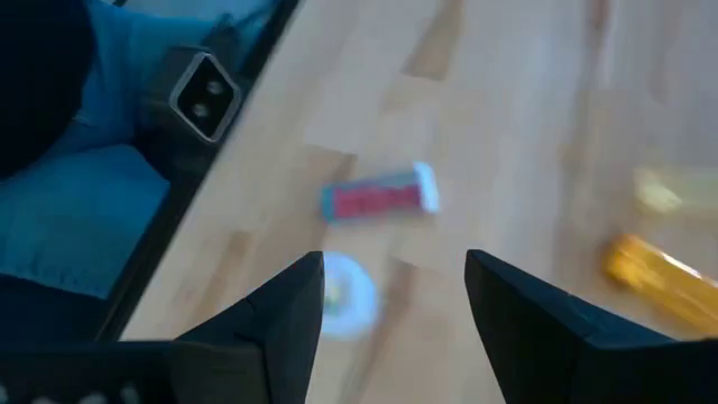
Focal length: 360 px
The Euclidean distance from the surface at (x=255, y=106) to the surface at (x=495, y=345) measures 9.0 in.
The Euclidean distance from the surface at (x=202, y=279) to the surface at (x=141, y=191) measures 14.2 in.
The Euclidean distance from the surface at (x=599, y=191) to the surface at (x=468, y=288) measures 5.9 in.
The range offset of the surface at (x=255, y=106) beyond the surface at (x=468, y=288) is 6.1 in.
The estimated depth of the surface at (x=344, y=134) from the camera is 9.5 in.
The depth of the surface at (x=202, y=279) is 8.5 in.
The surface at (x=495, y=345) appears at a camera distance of 3.5 in.
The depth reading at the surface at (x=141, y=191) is 19.6 in.
